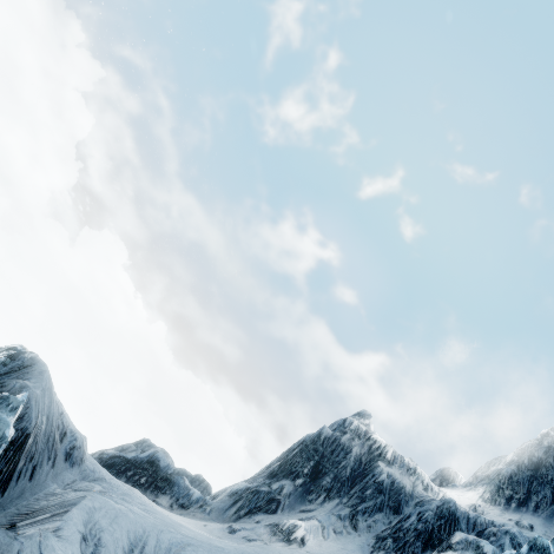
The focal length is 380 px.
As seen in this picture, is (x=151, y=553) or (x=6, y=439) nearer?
(x=6, y=439)

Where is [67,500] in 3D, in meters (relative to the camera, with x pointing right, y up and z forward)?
(-4.65, -4.95, 8.68)

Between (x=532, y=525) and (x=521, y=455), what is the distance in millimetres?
7917

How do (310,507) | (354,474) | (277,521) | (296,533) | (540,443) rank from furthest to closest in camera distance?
(540,443) → (354,474) → (310,507) → (277,521) → (296,533)

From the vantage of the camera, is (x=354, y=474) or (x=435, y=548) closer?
(x=435, y=548)

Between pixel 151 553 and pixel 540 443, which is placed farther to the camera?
pixel 540 443

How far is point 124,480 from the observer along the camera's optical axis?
60.6 ft

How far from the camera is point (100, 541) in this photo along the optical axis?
25.2 feet

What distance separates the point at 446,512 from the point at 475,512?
476 centimetres

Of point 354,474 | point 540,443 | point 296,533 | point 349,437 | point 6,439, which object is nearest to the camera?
point 6,439

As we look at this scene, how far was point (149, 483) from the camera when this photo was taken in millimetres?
18914

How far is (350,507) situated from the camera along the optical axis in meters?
20.2

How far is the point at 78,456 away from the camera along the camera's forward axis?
11.8m

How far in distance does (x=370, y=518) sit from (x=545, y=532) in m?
9.46

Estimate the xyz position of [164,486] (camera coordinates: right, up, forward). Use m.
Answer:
(-5.52, -10.26, 19.12)

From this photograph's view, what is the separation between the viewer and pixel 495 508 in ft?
74.2

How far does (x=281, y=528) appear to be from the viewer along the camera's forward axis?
1724 centimetres

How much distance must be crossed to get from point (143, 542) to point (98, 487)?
7.30 feet

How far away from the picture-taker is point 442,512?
1861 centimetres

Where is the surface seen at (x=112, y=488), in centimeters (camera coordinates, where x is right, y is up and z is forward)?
(-521, -669, 1235)

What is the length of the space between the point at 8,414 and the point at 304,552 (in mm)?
13208

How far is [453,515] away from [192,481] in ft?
101

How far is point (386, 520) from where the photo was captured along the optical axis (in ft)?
64.4
